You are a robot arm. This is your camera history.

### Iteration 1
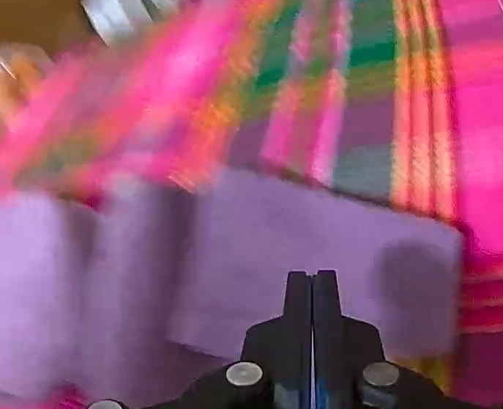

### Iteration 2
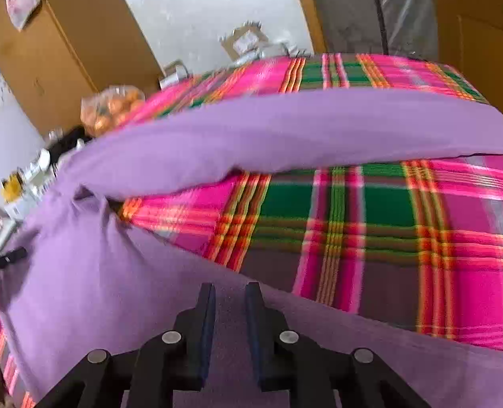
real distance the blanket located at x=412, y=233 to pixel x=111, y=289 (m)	0.214
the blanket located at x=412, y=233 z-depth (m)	0.129
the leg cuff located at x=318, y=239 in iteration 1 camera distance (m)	0.191
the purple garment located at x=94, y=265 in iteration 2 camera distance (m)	0.177
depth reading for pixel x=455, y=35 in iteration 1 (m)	0.235
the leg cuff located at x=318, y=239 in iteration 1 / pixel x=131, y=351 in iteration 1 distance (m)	0.101
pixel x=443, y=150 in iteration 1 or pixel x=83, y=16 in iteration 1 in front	pixel x=443, y=150 in iteration 1
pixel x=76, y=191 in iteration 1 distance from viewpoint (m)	0.359
